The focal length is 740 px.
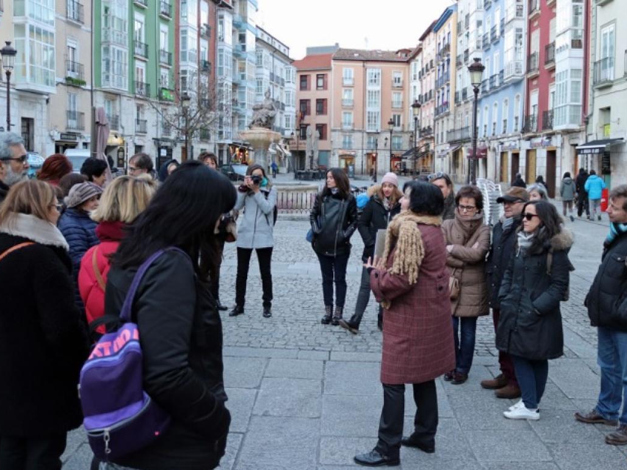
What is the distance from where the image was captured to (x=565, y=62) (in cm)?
3499

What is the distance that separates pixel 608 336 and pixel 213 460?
3272 millimetres

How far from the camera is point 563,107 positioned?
35115 millimetres

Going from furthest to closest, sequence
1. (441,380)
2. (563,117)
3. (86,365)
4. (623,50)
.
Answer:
(563,117)
(623,50)
(441,380)
(86,365)

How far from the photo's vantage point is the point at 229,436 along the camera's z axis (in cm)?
469

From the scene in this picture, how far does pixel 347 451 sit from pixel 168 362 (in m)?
2.49

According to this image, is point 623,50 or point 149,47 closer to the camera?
point 623,50

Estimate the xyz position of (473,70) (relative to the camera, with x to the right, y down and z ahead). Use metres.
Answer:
(4.45, -4.58, 20.48)

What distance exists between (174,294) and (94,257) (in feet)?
3.61

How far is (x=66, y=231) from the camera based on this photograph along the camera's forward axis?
4.70m

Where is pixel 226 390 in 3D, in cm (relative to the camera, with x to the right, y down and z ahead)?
(-66, 118, 566)

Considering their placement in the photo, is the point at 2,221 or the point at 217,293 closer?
the point at 2,221

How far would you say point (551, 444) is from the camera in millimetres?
4647

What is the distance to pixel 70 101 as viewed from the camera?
40.6 metres

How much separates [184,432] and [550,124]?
37928 mm

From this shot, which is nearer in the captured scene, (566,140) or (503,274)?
(503,274)

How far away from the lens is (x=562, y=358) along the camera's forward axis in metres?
6.76

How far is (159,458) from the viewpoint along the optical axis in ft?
8.00

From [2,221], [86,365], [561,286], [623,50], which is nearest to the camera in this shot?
[86,365]

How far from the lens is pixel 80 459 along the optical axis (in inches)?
170

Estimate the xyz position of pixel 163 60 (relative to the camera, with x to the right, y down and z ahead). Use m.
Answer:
(-10.42, -12.11, 51.75)

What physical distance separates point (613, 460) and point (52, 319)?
333 centimetres

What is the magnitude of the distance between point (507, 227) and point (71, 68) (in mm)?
39049
